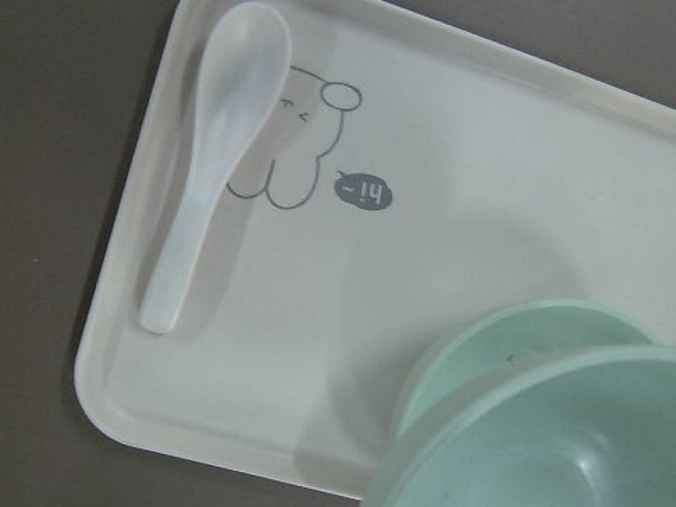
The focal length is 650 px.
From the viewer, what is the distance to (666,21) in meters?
0.33

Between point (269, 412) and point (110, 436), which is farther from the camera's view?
point (269, 412)

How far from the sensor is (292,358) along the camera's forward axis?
306 mm

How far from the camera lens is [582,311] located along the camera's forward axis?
30.2cm

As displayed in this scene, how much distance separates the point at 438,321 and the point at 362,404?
55 millimetres

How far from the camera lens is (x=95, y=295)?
278 millimetres

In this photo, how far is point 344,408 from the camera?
314mm

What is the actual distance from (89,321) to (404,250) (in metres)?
0.15

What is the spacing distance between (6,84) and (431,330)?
8.77 inches

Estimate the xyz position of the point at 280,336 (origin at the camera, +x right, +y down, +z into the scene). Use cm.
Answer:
(-2.7, 3.9, 30.4)

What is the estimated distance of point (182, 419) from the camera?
0.30 m

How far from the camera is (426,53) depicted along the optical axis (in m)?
0.31

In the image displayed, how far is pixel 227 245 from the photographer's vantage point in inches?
11.64

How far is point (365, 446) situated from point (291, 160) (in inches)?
5.64

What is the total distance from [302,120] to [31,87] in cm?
11.9

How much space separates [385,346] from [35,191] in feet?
0.58

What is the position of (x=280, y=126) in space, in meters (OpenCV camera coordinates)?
(-0.026, -0.058, 0.296)

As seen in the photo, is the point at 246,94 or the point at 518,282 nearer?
the point at 246,94

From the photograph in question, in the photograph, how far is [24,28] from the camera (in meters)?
0.27

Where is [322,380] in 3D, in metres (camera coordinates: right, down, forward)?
(-0.008, 0.062, 0.310)
